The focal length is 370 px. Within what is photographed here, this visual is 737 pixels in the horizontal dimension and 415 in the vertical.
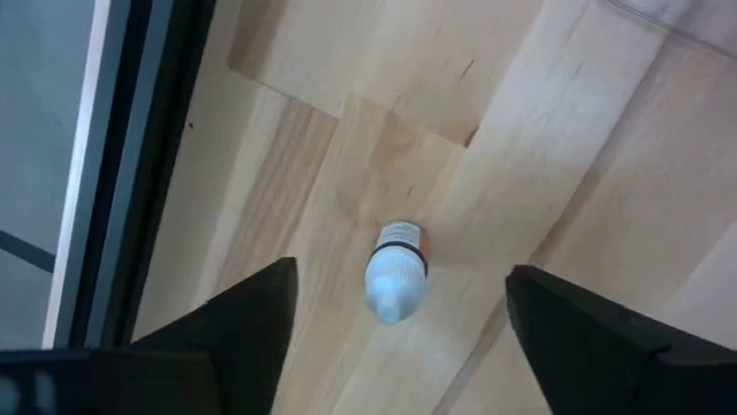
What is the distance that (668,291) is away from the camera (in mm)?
124

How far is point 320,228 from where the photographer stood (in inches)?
5.33

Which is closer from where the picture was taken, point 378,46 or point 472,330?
point 378,46

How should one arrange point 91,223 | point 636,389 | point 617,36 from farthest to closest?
point 91,223, point 617,36, point 636,389

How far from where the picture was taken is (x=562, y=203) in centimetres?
12.1

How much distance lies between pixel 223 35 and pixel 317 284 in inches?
3.63

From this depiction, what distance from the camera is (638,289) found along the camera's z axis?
0.126m

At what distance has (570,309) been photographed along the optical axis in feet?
0.256

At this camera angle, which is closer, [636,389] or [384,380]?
[636,389]

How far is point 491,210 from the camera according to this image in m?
0.125

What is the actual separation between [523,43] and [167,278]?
155mm

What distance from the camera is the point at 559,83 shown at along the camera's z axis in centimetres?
11.2

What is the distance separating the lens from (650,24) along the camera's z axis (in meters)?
0.104

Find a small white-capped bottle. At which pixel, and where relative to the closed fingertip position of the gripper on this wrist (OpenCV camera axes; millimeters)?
(396, 269), offset (-3, -3, -5)

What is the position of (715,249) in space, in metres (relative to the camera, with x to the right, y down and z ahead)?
(0.111, 0.012, 0.119)

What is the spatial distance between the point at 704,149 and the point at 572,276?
5.4cm

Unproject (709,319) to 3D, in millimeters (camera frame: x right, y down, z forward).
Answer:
(115, 37, 125)

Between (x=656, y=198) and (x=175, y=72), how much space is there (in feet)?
0.521
